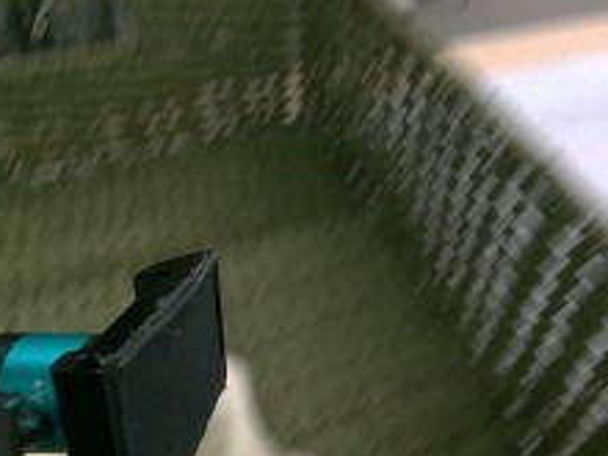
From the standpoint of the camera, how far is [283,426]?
24.1cm

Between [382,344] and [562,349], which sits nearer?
[562,349]

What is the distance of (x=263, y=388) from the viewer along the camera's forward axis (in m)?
0.253

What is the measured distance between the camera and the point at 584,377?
18.5 cm

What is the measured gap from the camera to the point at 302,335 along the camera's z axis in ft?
0.885

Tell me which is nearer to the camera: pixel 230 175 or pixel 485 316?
pixel 485 316

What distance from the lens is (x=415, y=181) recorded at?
26.2cm

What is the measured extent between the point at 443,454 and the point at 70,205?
22.3 cm

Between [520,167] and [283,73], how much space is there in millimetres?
181

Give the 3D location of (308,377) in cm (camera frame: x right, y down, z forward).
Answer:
(0.2, 6.4, 25.6)

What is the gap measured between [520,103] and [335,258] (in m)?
0.201

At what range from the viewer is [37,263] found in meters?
0.299

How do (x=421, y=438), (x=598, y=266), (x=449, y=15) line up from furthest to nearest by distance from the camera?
(x=449, y=15) → (x=421, y=438) → (x=598, y=266)

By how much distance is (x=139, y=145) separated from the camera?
1.114 ft

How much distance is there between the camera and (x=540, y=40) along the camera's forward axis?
0.498 meters

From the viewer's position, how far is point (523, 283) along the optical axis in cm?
20.5

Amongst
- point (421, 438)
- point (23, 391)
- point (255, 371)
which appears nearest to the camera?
point (23, 391)

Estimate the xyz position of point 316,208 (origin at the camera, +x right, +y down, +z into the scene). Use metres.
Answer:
(0.008, -0.010, 0.325)

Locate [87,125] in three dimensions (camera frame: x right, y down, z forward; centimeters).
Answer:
(-11.0, -5.2, 32.4)

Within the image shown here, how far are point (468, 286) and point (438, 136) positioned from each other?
0.063 meters

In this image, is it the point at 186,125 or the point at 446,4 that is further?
the point at 446,4

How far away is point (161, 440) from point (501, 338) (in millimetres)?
181

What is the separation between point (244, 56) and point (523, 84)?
217 mm
